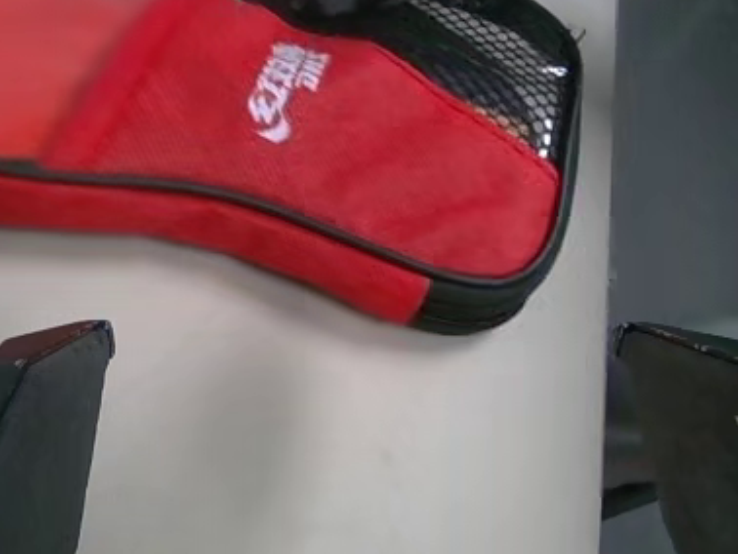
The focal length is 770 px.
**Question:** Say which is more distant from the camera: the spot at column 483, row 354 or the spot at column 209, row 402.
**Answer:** spot at column 483, row 354

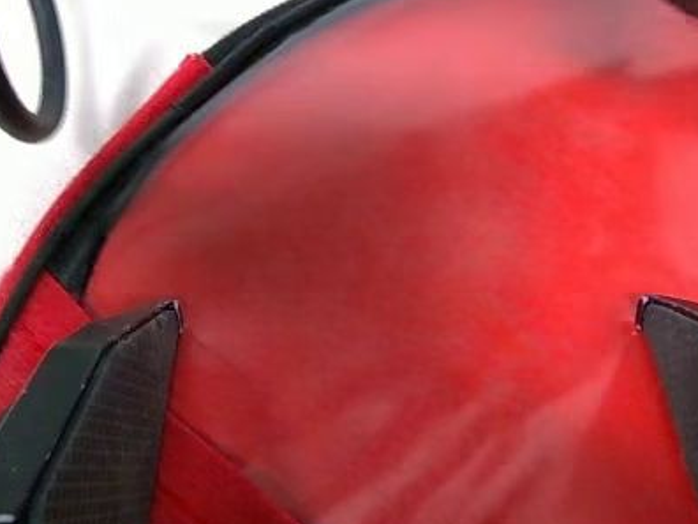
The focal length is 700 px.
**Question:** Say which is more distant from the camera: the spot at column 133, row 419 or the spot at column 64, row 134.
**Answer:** spot at column 64, row 134

